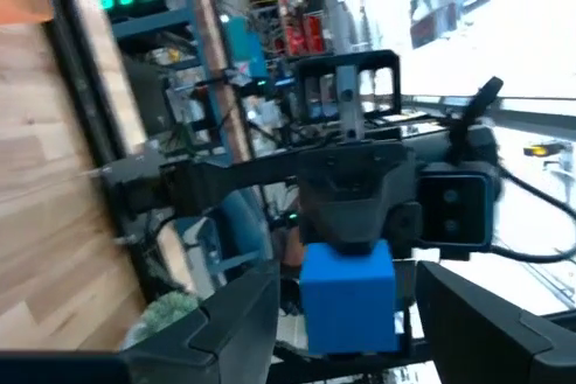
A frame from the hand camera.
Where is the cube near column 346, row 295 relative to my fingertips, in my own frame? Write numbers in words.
Left two millimetres / down eleven millimetres / forward nine millimetres.
